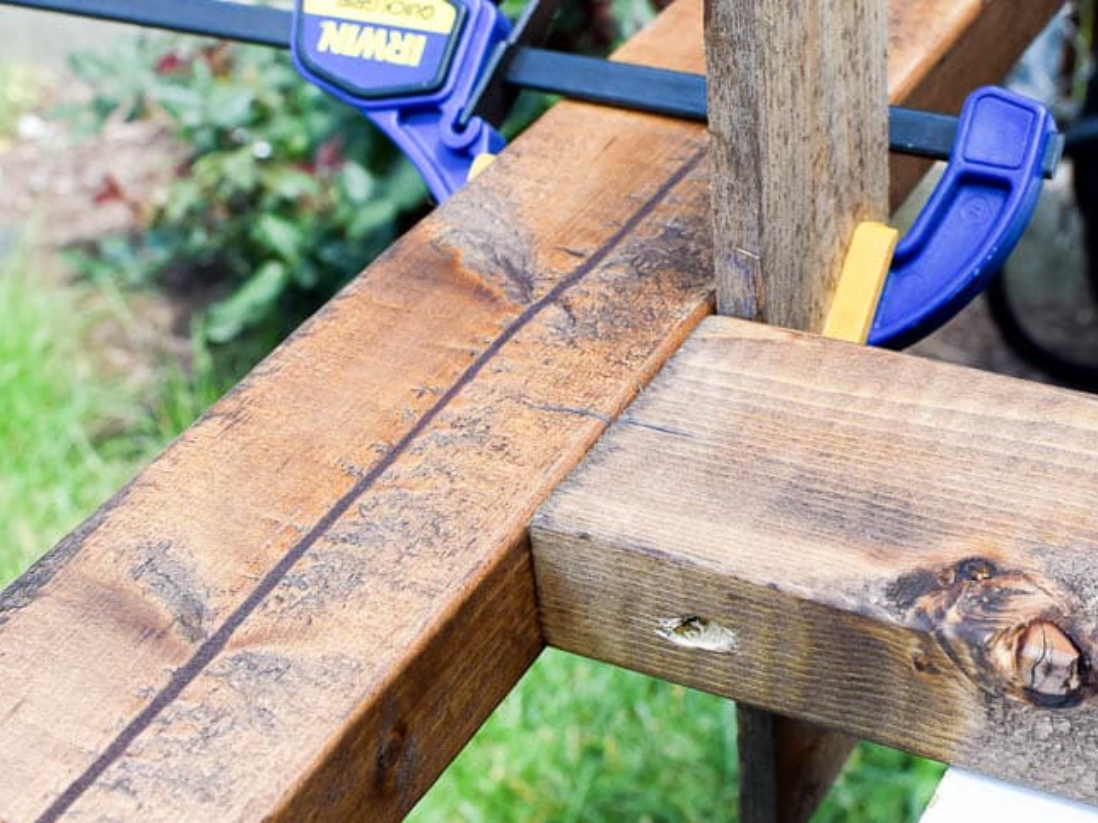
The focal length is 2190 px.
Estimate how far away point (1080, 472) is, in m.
0.67
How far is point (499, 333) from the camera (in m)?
0.73
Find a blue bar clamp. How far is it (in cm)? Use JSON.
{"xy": [948, 227], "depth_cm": 79.6}
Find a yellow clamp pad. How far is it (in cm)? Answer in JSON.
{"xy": [861, 282], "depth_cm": 78.6}
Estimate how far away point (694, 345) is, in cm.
73.1
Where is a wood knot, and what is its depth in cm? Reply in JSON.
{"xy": [999, 630], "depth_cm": 63.0}
